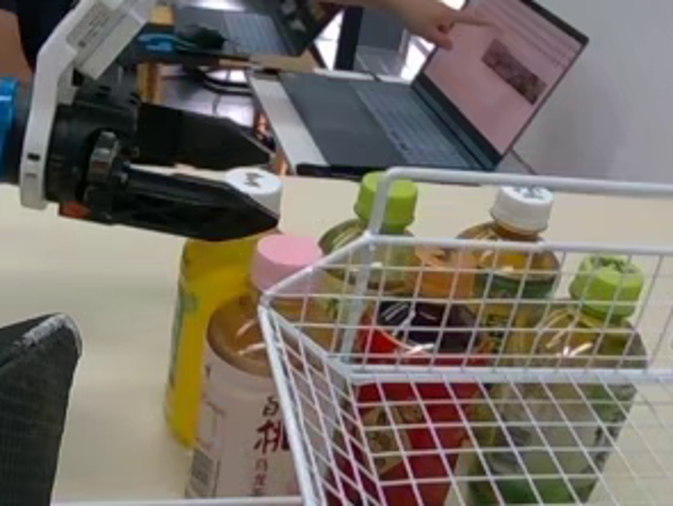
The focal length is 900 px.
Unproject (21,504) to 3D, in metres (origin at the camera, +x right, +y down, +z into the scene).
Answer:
(-0.029, 0.023, 0.081)

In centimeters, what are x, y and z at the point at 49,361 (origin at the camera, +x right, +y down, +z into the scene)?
(-3.0, 1.1, 9.1)

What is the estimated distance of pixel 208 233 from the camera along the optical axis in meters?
0.395

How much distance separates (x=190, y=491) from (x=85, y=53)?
0.208 m

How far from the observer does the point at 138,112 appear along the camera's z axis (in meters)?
0.402

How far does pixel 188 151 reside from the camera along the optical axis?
1.463 feet

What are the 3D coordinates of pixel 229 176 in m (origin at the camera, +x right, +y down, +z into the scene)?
(-0.048, -0.034, 0.399)

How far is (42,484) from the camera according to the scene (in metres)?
0.088

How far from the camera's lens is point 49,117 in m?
0.373

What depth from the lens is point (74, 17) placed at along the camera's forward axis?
14.54 inches

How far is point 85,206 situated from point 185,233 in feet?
0.148

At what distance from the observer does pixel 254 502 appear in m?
0.387

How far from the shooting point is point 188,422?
47.4cm

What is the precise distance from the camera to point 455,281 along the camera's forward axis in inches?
15.25
